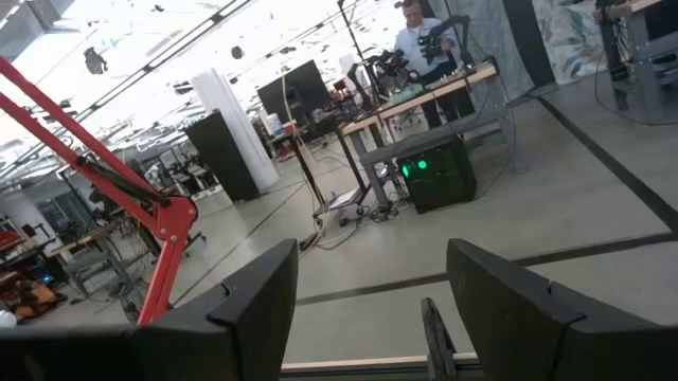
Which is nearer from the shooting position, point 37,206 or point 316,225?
point 316,225

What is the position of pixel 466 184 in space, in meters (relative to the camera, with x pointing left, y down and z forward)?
(-0.946, -0.057, 2.578)

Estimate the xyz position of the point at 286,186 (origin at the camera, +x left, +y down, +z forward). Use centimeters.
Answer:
(81.4, -8.3, 523.7)

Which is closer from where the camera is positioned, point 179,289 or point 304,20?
point 179,289

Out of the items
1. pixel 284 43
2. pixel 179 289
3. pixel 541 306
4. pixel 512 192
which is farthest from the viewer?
pixel 284 43

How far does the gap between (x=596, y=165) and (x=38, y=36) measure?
15.785 feet

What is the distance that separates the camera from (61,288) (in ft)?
14.689

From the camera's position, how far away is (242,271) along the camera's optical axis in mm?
81

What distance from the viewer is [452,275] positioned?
0.101 metres

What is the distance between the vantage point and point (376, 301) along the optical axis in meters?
1.939

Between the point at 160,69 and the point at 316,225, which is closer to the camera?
the point at 316,225

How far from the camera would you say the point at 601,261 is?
1.460 m

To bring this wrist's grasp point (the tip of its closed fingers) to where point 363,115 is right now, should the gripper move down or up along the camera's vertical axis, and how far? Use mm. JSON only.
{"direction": "up", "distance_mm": 583}

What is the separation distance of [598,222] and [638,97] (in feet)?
6.561

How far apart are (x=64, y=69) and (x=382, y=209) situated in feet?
13.798

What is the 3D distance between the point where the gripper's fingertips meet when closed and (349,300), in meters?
2.058

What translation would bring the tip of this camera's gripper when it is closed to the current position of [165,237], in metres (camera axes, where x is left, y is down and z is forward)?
(0.213, 0.034, 0.288)

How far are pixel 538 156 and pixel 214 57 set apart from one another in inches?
164.54

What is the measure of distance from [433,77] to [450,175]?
78.3cm

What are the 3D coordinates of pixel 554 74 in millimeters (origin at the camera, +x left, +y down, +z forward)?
(-2901, -1594, 4623)

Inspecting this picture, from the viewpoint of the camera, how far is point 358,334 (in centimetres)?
174.2

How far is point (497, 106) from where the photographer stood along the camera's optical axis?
8.009 ft

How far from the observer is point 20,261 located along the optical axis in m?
4.232

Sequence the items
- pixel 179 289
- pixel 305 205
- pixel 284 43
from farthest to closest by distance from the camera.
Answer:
pixel 284 43, pixel 305 205, pixel 179 289

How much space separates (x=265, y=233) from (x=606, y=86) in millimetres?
3976

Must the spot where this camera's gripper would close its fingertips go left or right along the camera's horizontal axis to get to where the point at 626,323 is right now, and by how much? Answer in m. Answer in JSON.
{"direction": "right", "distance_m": 0.037}

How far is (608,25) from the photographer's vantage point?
2.753m
